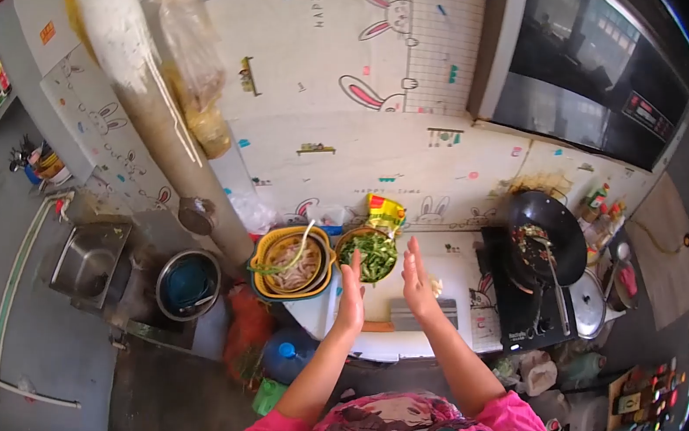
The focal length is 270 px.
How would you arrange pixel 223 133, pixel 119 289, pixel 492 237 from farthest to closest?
pixel 119 289, pixel 492 237, pixel 223 133

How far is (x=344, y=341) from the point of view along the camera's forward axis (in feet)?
1.205

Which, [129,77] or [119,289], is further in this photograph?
[119,289]

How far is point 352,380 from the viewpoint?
1.197 m

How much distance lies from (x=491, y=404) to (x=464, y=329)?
1.504ft

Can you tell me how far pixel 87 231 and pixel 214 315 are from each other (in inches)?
34.50

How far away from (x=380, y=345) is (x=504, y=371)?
3.032 feet

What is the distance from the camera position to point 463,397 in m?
0.327

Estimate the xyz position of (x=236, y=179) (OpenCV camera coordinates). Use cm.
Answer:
(-31.4, -10.9, 74.0)

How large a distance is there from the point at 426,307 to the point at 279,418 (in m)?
0.270

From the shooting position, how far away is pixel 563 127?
134.6 centimetres

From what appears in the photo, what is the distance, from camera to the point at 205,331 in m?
1.034

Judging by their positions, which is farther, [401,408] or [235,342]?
[235,342]

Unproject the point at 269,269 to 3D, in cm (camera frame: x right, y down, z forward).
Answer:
(-22.9, 16.4, 79.1)

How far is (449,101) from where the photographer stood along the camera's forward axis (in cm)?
53.1

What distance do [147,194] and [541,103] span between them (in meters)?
2.293

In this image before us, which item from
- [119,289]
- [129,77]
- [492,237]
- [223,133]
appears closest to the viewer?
[129,77]

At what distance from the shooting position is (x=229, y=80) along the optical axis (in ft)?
1.590

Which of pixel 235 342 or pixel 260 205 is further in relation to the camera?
pixel 235 342

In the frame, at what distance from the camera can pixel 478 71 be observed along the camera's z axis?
0.437 meters

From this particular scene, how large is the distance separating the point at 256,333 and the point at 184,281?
429 millimetres

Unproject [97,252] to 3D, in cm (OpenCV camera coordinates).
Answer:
(-123.3, 16.9, 91.8)

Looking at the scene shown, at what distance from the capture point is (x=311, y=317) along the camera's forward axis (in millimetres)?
751
